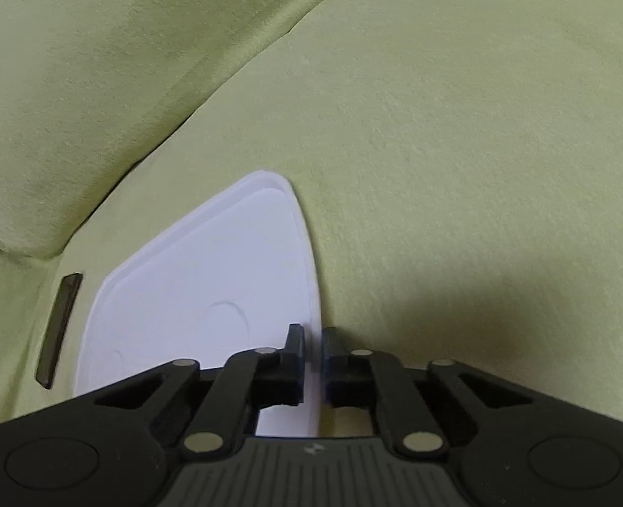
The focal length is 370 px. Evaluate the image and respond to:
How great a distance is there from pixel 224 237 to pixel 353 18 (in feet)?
0.877

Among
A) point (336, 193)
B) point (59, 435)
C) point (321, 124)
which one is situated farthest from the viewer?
point (321, 124)

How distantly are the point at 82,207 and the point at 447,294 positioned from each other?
1.948 ft

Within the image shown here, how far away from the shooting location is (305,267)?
0.613 ft

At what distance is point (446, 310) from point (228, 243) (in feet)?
0.430

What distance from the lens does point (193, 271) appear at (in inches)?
9.08

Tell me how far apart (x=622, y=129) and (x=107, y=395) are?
0.758ft

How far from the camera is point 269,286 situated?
18.9 cm

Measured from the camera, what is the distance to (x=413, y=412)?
0.068 metres

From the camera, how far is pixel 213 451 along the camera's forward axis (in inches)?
2.17

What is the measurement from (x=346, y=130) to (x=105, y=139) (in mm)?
396

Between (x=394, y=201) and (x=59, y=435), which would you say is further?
(x=394, y=201)

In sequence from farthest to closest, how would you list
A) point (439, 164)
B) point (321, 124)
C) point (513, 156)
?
point (321, 124) → point (439, 164) → point (513, 156)

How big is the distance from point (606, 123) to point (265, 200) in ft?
0.662

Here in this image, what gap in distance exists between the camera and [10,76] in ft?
1.160

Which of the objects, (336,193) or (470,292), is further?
(336,193)

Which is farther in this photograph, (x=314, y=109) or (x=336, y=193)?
(x=314, y=109)

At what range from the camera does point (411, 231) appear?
18.4cm

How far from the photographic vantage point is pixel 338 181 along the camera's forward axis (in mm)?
230

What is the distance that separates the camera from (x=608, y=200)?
128 mm

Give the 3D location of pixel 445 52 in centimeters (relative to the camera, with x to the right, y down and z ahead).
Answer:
(9.5, -14.2, 22.9)

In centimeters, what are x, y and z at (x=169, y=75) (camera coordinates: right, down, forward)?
(-18.3, -22.8, 42.3)

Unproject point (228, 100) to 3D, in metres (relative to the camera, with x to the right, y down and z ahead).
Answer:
(-0.096, -0.176, 0.404)
